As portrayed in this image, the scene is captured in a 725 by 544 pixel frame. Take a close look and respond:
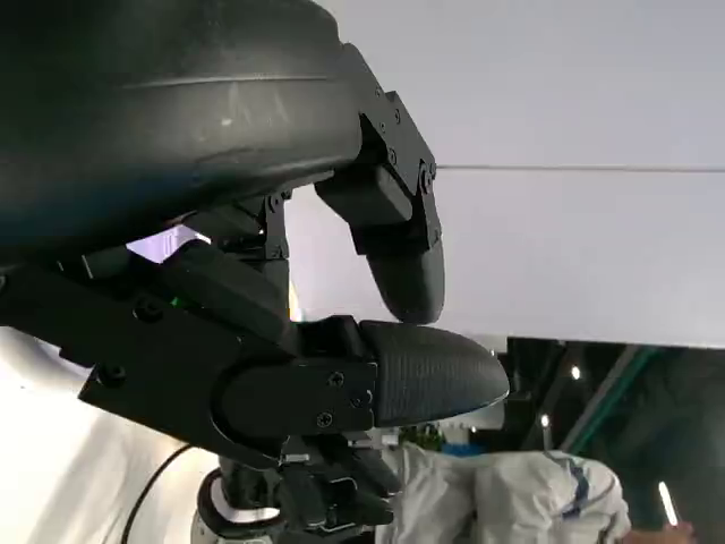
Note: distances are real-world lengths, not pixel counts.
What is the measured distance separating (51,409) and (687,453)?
309.8 cm

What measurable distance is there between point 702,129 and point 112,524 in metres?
0.73

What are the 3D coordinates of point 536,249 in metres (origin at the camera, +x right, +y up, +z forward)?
(0.248, 0.035, 0.660)

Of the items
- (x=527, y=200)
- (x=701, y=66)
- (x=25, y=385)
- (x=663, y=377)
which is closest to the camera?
(x=25, y=385)

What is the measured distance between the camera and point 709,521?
2.26 meters

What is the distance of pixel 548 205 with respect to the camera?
612mm

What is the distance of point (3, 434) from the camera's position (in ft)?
0.84

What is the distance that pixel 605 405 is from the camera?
3024 millimetres

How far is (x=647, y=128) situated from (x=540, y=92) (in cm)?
13.9

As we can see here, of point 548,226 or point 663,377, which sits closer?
point 548,226

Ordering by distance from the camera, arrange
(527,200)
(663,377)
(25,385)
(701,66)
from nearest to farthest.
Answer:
(25,385) → (701,66) → (527,200) → (663,377)

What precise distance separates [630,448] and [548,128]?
318.4 cm

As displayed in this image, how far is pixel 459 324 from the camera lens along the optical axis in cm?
78.2

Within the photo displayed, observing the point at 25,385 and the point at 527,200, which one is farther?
the point at 527,200

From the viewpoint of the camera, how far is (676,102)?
510mm

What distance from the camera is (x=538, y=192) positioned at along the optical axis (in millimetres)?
602

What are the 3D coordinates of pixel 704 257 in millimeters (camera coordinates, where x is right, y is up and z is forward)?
(479, 23, 631)

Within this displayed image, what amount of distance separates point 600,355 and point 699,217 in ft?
9.61

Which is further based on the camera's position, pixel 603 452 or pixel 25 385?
pixel 603 452

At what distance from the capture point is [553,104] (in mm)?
529

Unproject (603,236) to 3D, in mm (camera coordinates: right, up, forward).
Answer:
(333, 54, 631)

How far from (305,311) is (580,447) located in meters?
3.29

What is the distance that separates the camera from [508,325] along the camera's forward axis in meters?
0.77
